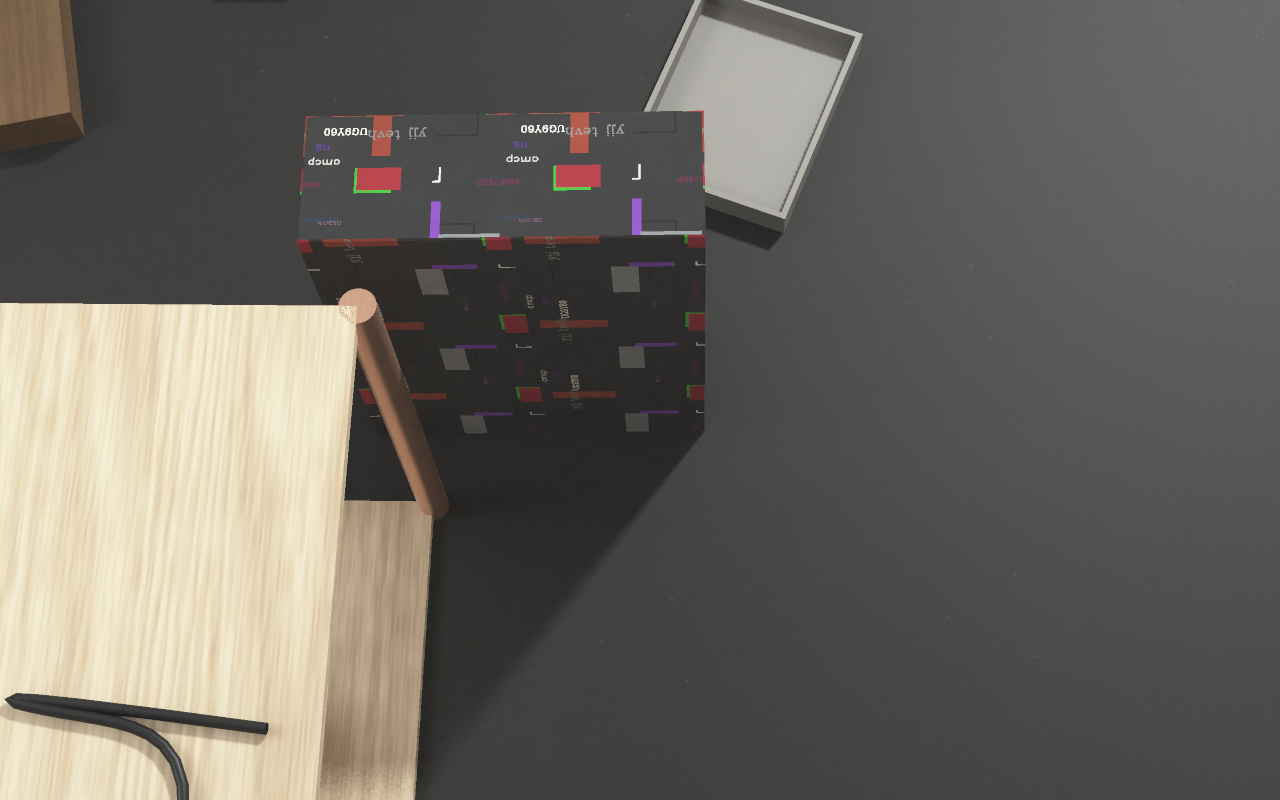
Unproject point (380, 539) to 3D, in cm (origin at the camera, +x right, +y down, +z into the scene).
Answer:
(-12.9, 6.9, 95.7)

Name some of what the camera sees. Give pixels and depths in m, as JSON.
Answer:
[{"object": "tray", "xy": [757, 99], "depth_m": 1.051}]

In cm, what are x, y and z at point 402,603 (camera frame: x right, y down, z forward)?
(-11.6, 10.0, 94.5)

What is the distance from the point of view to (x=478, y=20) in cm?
107.9

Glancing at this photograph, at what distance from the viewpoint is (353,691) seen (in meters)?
0.928

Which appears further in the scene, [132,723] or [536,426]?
[536,426]

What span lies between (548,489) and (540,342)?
0.117m

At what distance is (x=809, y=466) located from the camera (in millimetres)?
972

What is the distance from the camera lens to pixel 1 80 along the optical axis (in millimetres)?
1043

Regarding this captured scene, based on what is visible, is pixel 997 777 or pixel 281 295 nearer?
pixel 997 777

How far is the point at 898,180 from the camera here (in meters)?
1.033

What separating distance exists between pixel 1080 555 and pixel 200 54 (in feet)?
1.802

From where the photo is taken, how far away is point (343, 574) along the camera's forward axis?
0.951m

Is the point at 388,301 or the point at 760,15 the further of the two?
the point at 760,15

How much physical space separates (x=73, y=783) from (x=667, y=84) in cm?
52.8

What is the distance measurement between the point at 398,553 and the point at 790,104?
0.325 meters

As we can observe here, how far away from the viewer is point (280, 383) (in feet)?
2.429

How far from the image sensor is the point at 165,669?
2.292ft
